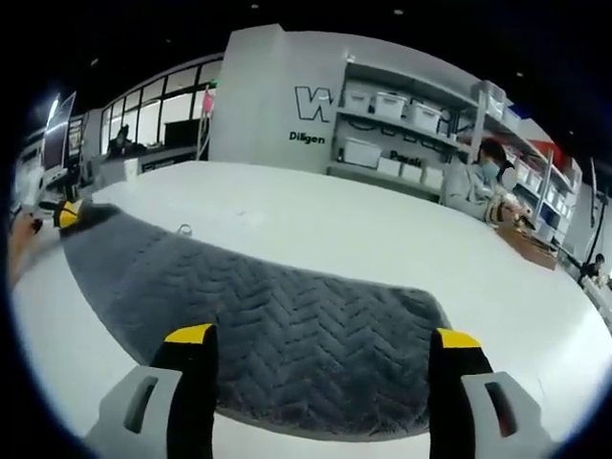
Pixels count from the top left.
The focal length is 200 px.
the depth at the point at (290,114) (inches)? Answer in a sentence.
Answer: The estimated depth of the point at (290,114) from the camera is 86.3 in.
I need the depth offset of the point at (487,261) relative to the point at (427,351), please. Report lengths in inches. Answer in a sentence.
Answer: The additional distance from the camera to the point at (487,261), beyond the point at (427,351), is 9.0 in.
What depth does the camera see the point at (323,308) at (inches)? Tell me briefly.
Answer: The depth at the point at (323,308) is 7.4 in.
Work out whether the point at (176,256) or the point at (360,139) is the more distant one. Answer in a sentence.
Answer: Between the point at (176,256) and the point at (360,139), the greater distance from the camera belongs to the point at (360,139).
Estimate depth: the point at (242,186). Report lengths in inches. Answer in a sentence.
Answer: Measured from the camera, the point at (242,186) is 21.9 in away.
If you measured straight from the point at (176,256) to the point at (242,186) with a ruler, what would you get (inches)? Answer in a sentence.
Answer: The straight-line distance between the point at (176,256) and the point at (242,186) is 15.2 in.
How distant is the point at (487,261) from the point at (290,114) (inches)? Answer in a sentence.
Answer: Taking depth into account, the point at (290,114) and the point at (487,261) are 100.8 in apart.
